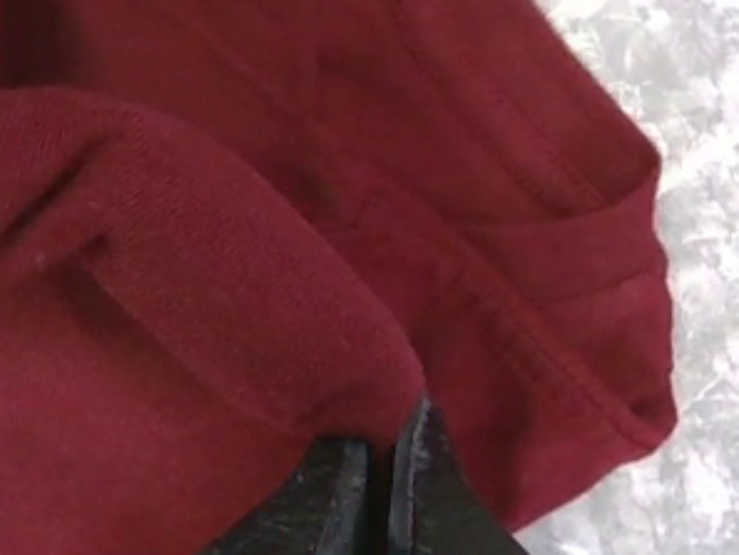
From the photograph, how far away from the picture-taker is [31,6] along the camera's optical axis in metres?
0.178

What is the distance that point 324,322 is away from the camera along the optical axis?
5.29 inches

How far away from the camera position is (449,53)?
0.621ft

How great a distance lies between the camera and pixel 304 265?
0.139m

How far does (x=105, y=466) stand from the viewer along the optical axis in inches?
7.28

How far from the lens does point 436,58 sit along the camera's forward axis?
0.189 metres

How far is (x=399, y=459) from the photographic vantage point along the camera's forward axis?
0.384 ft

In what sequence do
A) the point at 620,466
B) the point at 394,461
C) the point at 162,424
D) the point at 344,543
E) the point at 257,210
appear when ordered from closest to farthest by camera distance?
1. the point at 344,543
2. the point at 394,461
3. the point at 257,210
4. the point at 162,424
5. the point at 620,466

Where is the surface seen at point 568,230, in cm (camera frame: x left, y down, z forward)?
(-4.0, -0.9, 19.6)

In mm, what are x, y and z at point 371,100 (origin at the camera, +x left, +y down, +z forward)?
(-1, -34, 192)

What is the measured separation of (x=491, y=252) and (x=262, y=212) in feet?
0.222

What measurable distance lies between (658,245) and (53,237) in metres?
0.121

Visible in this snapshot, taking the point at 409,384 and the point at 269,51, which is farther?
the point at 269,51

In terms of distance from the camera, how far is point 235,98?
186mm

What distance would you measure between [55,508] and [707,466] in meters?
0.148

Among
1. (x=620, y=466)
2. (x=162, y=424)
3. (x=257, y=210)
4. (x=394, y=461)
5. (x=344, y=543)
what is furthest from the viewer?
(x=620, y=466)

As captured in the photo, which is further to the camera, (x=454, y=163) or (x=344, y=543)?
(x=454, y=163)

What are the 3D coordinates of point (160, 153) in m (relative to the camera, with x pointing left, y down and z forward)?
(0.030, -0.018, 0.145)

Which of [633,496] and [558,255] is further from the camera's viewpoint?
[633,496]

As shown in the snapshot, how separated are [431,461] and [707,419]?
134mm

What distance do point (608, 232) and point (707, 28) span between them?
0.049 metres

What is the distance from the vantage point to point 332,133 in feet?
0.628

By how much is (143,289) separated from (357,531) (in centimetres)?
6.4
